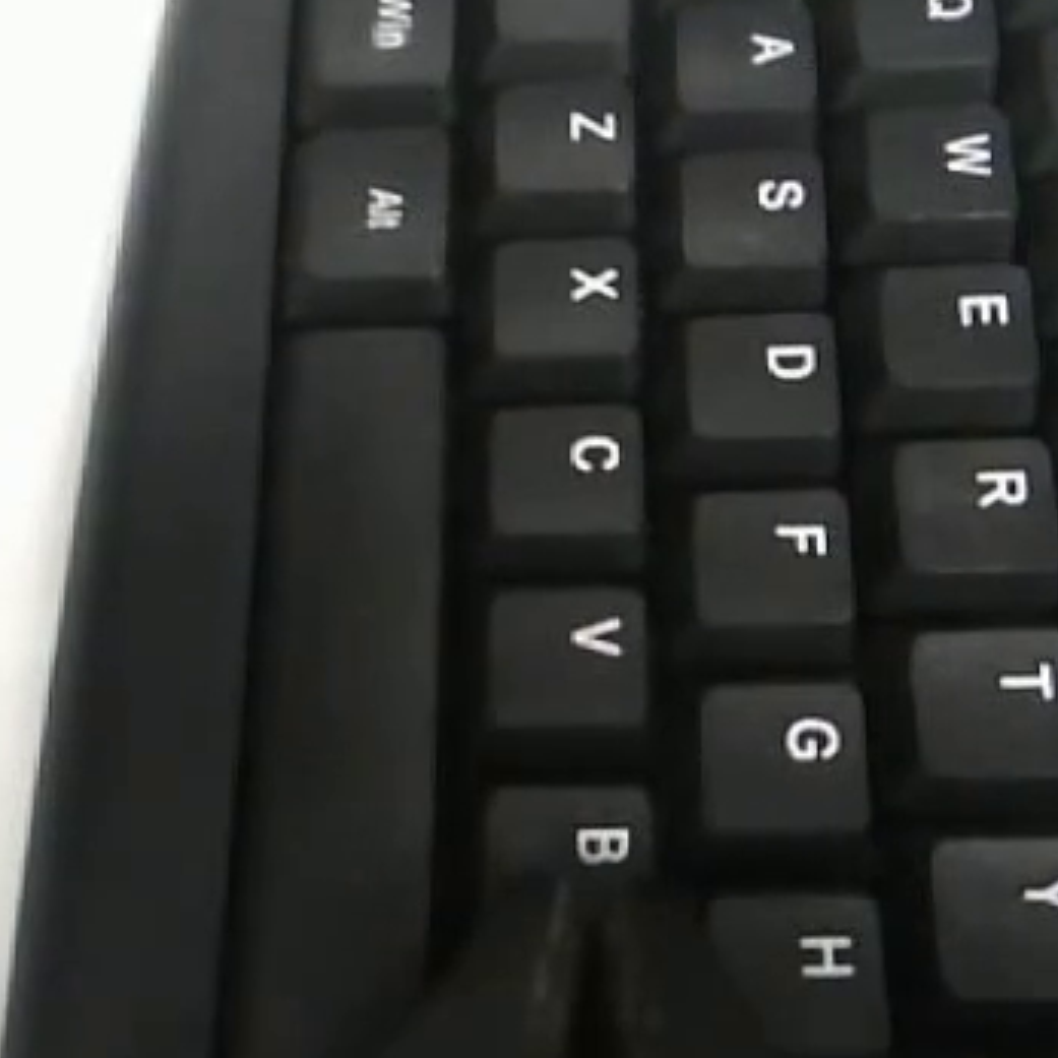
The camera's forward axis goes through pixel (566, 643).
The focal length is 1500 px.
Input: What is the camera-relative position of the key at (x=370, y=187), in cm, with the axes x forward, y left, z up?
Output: [15.5, 2.0, 4.7]
